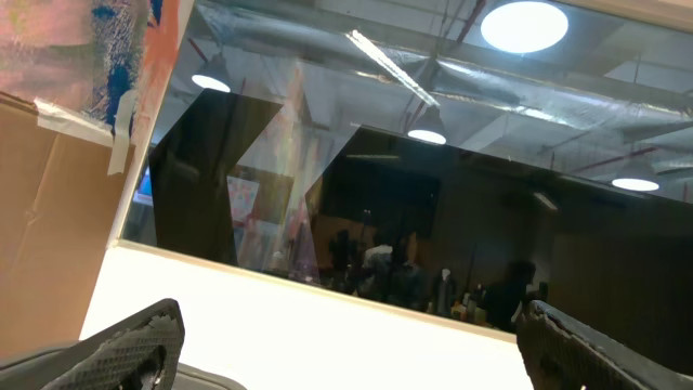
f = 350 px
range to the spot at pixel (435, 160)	907mm
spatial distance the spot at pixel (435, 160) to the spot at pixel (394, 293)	351mm
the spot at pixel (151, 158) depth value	890mm
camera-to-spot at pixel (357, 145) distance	902mm
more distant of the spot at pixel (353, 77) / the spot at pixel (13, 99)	the spot at pixel (353, 77)
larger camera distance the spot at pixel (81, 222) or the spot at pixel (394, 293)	the spot at pixel (394, 293)
